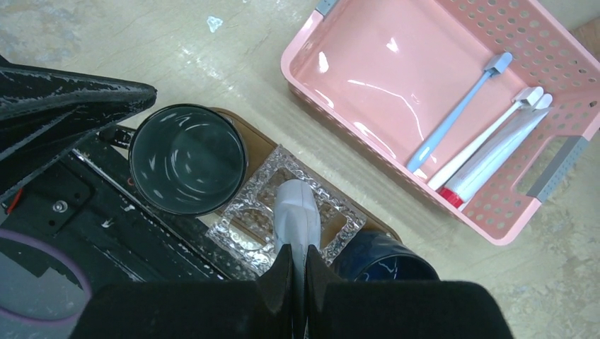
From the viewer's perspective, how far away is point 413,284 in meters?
0.04

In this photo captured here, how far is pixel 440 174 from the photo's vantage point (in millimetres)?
377

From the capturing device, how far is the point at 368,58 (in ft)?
1.19

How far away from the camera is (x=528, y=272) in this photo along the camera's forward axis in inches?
16.24

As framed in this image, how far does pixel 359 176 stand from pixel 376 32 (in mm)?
172

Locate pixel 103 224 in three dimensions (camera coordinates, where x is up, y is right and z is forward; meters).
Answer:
(-0.059, -0.230, 0.346)

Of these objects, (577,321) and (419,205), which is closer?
(419,205)

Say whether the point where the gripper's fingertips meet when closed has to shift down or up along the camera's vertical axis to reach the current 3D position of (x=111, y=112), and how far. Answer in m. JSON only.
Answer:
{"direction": "up", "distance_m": 0.059}

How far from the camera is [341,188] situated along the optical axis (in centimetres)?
37.5

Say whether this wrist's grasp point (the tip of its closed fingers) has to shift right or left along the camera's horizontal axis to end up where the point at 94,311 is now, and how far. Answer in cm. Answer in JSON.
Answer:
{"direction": "left", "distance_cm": 2.0}

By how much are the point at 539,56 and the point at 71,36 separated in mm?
514

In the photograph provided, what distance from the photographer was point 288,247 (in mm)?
134

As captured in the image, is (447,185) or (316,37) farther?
(447,185)

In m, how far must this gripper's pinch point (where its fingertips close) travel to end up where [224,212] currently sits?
0.13

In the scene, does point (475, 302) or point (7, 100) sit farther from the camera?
point (7, 100)

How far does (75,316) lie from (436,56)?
0.41m

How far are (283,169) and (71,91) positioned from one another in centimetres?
17.5

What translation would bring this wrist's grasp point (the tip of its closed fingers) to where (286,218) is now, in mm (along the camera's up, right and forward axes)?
(11, -8, 21)

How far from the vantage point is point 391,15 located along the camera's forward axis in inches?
14.15

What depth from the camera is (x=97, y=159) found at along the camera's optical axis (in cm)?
34.4

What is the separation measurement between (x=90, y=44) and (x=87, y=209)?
18.2 centimetres

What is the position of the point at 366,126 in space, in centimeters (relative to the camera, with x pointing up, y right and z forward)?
(5.6, 7.3, 36.9)

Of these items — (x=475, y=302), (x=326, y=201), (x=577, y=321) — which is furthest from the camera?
(x=577, y=321)

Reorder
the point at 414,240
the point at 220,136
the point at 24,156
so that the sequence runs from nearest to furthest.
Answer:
the point at 24,156, the point at 220,136, the point at 414,240

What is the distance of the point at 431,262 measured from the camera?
1.301 feet

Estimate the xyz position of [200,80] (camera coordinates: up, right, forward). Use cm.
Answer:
(10.5, -11.9, 34.6)

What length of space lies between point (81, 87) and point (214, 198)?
185 millimetres
